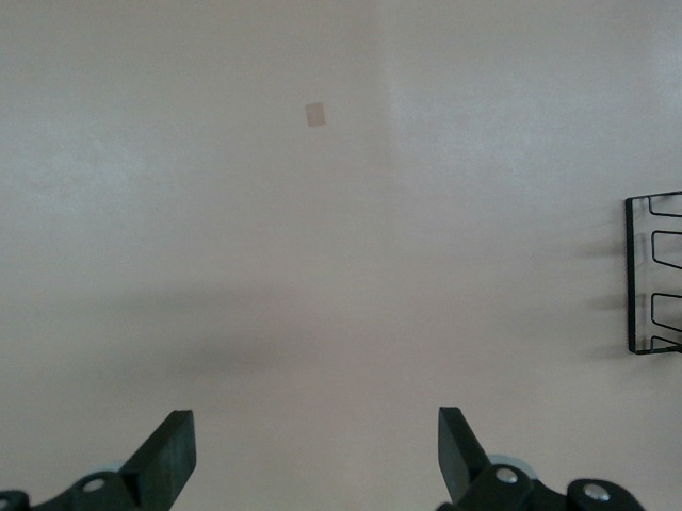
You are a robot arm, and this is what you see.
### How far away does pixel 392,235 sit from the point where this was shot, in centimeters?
Estimated at 57.5cm.

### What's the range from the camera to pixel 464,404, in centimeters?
60.6cm from the camera.

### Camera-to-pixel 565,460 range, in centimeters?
It's roughly 61.8cm from the lens.

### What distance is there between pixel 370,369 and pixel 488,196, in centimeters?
Straight line: 29.7cm.

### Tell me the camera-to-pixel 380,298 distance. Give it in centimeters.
58.6cm or so.

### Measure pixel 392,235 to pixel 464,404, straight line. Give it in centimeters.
About 27.1cm, straight-line.

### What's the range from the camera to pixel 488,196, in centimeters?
Depth: 56.8cm.

